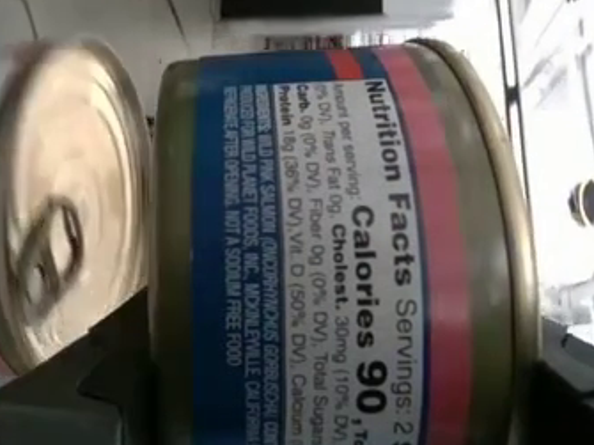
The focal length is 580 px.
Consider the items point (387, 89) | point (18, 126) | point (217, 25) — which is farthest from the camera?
point (217, 25)

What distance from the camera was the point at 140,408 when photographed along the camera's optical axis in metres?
0.07

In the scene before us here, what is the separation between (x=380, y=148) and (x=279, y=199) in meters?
0.01

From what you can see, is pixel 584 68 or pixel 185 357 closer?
pixel 185 357

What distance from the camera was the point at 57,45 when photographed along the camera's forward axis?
0.12 meters

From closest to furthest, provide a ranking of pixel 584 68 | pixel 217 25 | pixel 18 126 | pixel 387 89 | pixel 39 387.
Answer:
pixel 39 387, pixel 387 89, pixel 18 126, pixel 584 68, pixel 217 25

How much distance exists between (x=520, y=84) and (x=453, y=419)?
13.821 feet

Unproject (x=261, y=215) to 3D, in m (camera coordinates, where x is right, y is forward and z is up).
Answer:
(-0.005, 0.072, 0.001)

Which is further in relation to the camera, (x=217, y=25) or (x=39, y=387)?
(x=217, y=25)

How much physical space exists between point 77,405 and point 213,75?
4.9 cm

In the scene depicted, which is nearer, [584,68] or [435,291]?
[435,291]

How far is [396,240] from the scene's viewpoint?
73mm

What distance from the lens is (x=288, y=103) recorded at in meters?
0.08

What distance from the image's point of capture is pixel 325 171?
0.246 feet

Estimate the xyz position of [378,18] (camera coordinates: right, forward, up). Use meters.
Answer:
(0.696, 4.919, 1.759)

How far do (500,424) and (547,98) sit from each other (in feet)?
13.33

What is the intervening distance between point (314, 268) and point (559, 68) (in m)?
4.07

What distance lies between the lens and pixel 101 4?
9.656ft

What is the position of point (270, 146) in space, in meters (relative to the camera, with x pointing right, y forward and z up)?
(-0.004, 0.076, 0.010)

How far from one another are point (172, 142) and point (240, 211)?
0.01m

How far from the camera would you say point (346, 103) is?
0.263ft

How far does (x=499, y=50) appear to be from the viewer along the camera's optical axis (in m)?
4.24

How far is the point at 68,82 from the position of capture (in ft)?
0.40
